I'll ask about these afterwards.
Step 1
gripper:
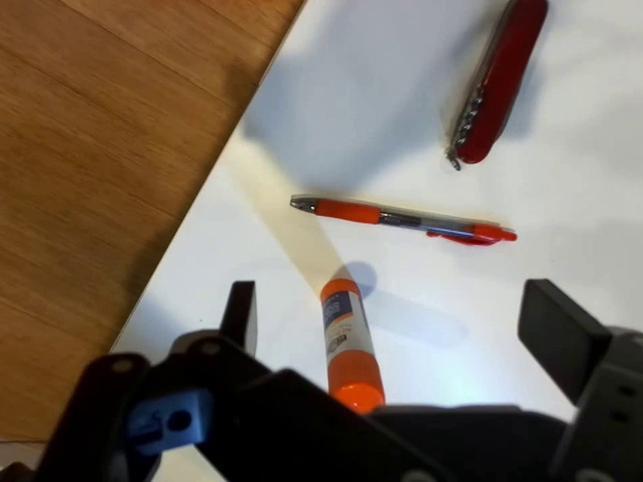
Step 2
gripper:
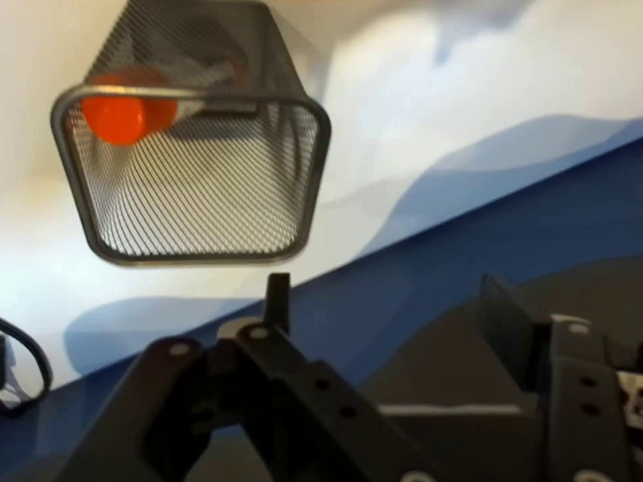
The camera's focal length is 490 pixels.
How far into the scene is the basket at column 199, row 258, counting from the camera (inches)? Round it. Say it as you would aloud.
nine inches

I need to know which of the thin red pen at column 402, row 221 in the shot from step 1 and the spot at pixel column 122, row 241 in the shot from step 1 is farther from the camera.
the spot at pixel column 122, row 241 in the shot from step 1

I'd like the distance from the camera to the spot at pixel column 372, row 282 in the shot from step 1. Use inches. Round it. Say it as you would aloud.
thirteen inches

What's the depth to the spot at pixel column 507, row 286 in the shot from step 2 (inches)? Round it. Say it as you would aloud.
six inches

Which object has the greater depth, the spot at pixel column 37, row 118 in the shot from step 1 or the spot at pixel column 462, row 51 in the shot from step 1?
the spot at pixel column 37, row 118 in the shot from step 1

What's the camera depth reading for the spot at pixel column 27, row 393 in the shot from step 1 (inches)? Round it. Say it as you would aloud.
fifty inches

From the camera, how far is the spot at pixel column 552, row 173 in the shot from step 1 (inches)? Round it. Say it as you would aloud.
twelve inches

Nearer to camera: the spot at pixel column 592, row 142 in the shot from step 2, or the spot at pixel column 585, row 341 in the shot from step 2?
the spot at pixel column 585, row 341 in the shot from step 2

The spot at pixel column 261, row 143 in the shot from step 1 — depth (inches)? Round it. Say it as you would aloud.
twelve inches

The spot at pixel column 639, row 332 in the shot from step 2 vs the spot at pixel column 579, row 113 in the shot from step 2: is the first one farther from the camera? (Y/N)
N

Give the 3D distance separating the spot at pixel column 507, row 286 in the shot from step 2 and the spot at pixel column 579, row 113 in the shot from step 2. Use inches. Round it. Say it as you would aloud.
twelve inches

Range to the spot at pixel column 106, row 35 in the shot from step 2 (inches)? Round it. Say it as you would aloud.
ten inches

